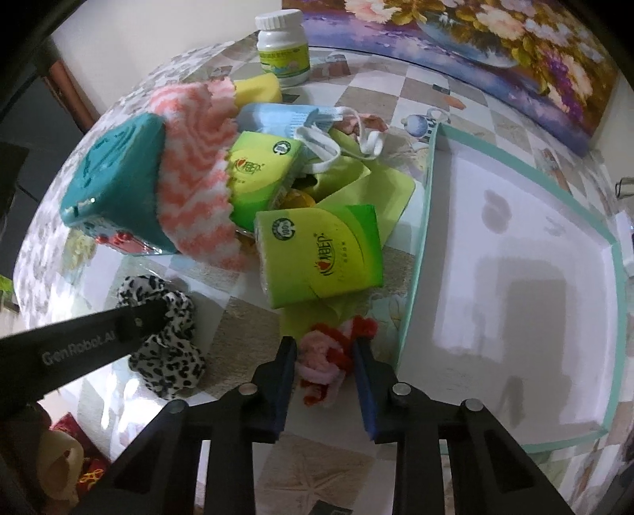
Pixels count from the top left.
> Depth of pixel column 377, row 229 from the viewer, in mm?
Its depth is about 130 mm.
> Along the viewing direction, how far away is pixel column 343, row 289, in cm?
I'd estimate 12.6 cm.
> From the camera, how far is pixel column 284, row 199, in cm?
14.6 cm, roughly.
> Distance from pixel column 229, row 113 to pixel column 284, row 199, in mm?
It comes to 109 mm.
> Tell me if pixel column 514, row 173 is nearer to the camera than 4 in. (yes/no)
No
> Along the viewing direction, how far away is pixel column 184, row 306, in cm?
Around 13.9 cm.
